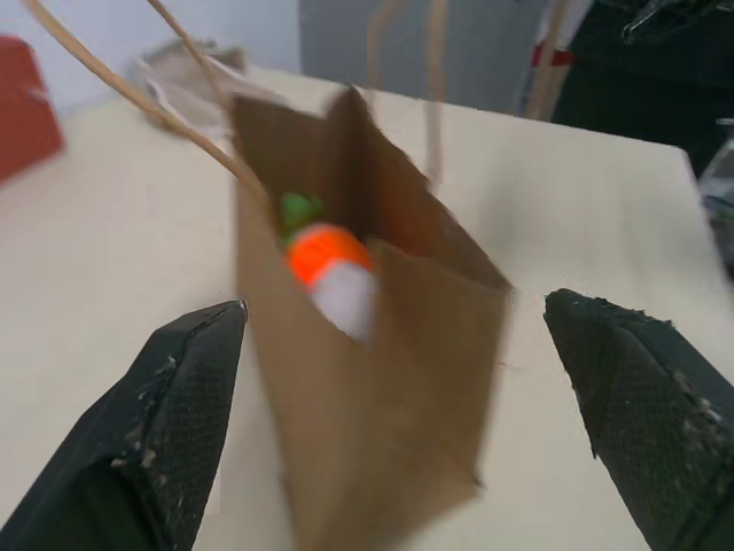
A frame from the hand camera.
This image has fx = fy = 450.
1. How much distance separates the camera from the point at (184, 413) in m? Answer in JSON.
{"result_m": 0.068}
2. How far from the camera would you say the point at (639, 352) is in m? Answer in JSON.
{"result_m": 0.070}
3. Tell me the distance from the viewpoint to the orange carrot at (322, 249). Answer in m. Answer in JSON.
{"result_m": 0.279}
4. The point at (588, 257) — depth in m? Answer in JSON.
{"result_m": 0.414}
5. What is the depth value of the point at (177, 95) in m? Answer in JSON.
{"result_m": 0.572}
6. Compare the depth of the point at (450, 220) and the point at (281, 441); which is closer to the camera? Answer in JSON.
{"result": "point at (450, 220)"}
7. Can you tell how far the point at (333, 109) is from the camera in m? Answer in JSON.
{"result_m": 0.263}
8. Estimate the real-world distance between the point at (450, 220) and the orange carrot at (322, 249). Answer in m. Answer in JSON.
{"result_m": 0.124}
